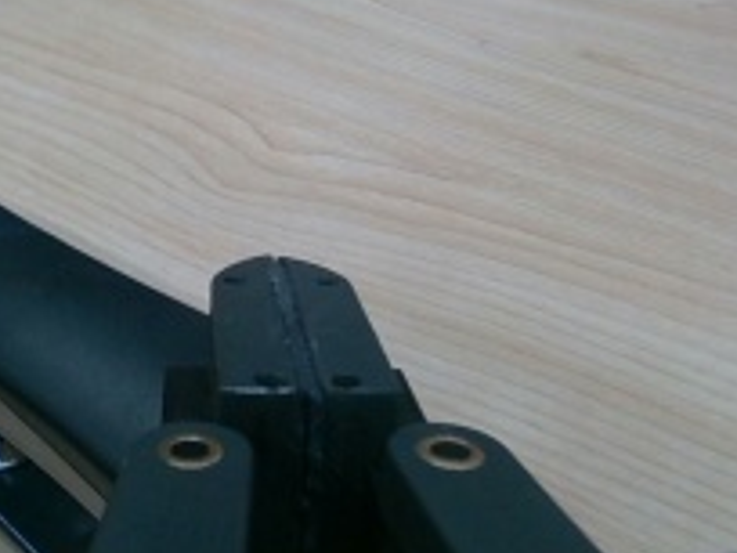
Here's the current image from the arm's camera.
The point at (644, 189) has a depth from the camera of 267 mm.
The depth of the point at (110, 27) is 320 mm.
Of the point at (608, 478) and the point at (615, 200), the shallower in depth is the point at (608, 478).
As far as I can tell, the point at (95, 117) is 277 mm from the camera.
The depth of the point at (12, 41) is 310 mm.
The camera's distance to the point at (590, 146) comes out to 280 mm.
